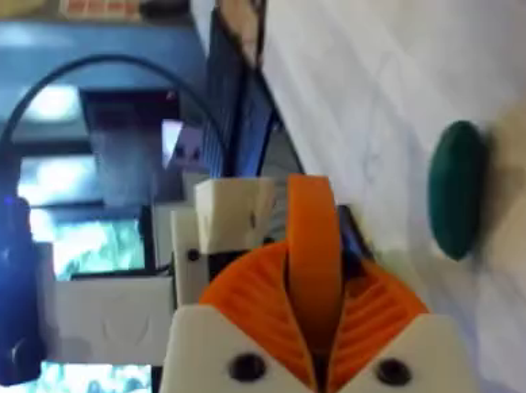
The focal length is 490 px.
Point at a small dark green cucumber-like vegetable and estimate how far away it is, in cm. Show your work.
Pixel: (457, 189)
Opposite edges: (451, 258), (462, 121)
Apparent size = √((462 - 451)² + (258 - 121)²) = 137 px
True size ≈ 8.9 cm
Depth = focal length × true size / apparent size = 490 × 8.9 / 137 = 31.8 cm
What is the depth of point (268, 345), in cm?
15.0
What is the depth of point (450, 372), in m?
0.135
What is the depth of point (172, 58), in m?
3.027
